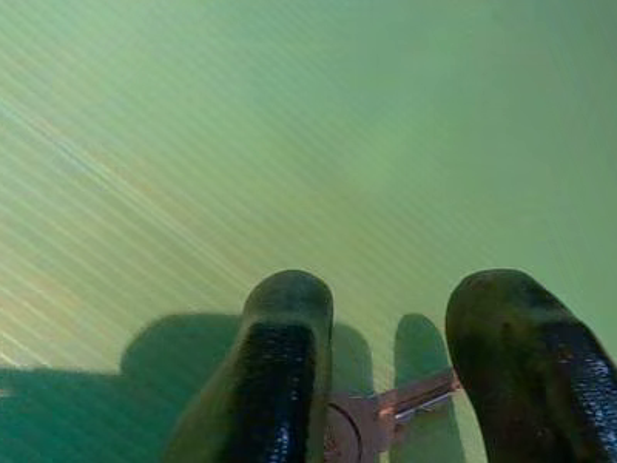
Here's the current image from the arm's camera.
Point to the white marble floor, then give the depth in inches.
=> I don't see the white marble floor anywhere in the frame.
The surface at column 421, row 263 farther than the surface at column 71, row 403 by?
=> The gap is 1.6 inches.
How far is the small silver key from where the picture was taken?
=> Around 4.6 inches.
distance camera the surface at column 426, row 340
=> Estimated at 5.3 inches.
